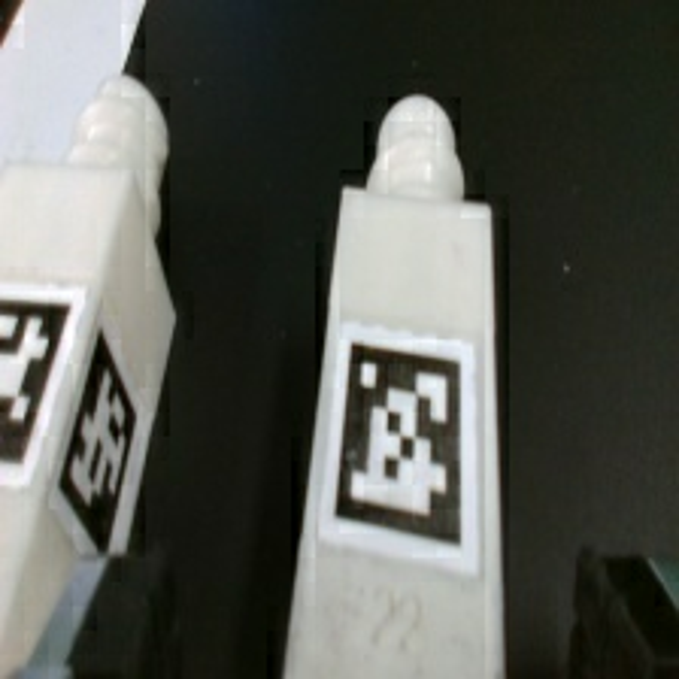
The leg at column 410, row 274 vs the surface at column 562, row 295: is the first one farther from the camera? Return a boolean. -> False
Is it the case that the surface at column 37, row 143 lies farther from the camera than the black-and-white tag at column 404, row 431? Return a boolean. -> True
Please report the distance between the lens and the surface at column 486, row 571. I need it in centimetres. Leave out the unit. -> 7.0
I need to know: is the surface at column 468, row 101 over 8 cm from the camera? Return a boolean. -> True
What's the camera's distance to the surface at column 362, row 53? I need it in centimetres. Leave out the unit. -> 16.1
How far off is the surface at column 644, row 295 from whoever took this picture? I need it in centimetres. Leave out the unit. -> 12.3
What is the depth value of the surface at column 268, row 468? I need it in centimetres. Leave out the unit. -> 11.0
